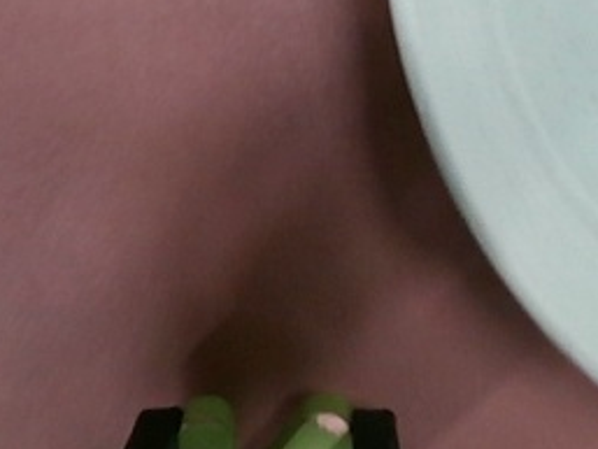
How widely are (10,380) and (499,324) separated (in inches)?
3.54

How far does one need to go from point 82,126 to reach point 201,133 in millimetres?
20

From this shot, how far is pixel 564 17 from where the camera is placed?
14.8 centimetres

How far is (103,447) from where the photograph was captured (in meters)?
0.173

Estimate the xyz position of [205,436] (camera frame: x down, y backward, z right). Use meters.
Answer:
(0.034, -0.152, -0.015)

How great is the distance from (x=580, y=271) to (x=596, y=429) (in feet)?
0.146

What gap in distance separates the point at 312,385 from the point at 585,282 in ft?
0.177

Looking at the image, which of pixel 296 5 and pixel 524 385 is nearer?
pixel 296 5

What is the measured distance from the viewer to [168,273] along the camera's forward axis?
0.164 meters

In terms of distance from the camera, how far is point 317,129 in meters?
0.157

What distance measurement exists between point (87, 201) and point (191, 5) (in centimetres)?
3.9

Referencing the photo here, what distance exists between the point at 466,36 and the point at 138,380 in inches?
3.38

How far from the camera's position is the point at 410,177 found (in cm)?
16.0

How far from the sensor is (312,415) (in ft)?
0.526

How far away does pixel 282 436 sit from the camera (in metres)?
0.162

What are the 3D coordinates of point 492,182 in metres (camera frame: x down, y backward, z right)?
(-0.007, -0.138, 0.030)

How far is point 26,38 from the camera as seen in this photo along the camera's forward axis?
15.1 centimetres

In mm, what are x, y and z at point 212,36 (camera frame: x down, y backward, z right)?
(-32, -152, -15)

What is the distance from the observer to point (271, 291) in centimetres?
16.5
